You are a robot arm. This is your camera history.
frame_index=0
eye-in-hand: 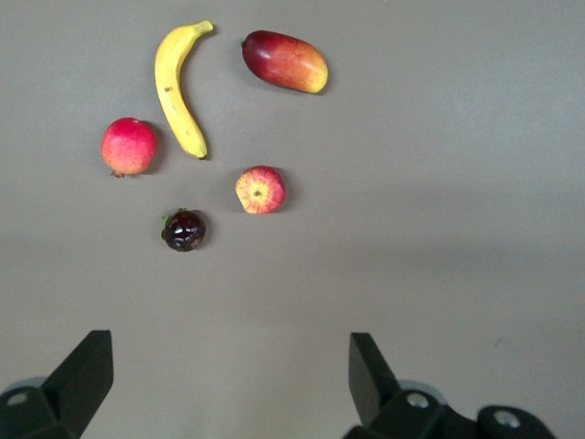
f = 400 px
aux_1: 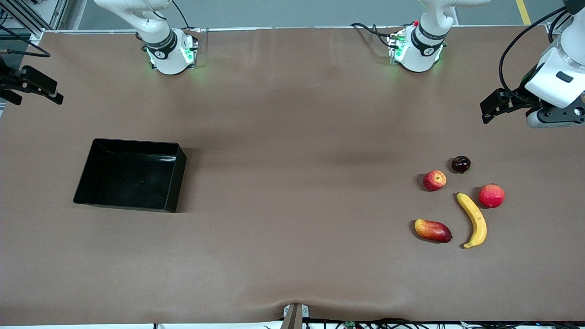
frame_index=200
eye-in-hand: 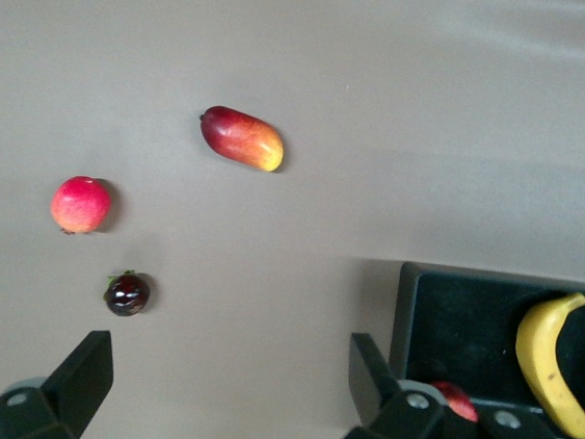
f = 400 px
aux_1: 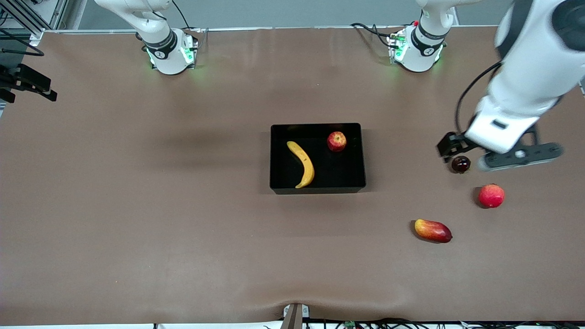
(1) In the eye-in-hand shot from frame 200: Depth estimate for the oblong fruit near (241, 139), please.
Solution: The oblong fruit near (241, 139) sits about 20.6 inches away.
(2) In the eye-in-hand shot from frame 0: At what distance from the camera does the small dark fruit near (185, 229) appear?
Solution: 22.5 inches.
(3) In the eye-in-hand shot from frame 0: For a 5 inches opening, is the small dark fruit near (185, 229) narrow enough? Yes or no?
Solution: yes
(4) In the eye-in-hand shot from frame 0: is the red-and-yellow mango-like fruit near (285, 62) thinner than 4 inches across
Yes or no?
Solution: yes
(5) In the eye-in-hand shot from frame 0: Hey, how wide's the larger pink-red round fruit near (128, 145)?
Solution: Around 2.8 inches across.
